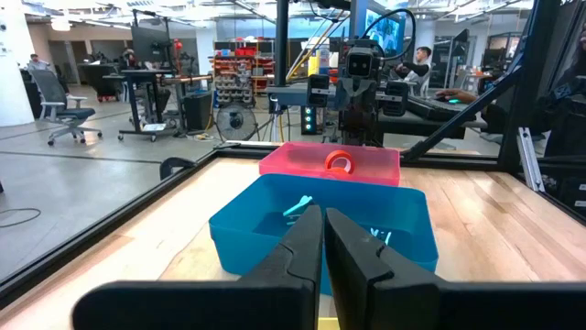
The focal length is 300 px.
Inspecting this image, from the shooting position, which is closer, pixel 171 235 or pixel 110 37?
pixel 171 235

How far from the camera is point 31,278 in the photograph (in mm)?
313

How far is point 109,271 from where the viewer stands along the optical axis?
0.32 meters

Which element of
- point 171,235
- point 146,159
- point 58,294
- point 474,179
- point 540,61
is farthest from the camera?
point 146,159

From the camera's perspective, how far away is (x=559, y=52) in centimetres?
58.3

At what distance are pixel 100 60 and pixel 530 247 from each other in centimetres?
487.3

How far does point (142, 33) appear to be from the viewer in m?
2.83

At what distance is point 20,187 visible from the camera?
7.470ft

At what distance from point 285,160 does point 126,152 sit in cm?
280.2

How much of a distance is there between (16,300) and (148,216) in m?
0.15

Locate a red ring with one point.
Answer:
(339, 162)

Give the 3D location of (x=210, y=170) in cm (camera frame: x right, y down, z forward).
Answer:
(-15.5, 0.4, 53.8)

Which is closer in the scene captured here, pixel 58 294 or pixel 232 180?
pixel 58 294

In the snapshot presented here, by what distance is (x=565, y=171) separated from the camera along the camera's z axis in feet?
1.73

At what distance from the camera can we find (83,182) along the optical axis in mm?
2294

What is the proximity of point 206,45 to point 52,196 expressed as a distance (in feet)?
7.63

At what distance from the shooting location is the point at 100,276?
0.32m

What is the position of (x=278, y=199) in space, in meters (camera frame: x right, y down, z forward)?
(-0.024, 0.046, 0.433)
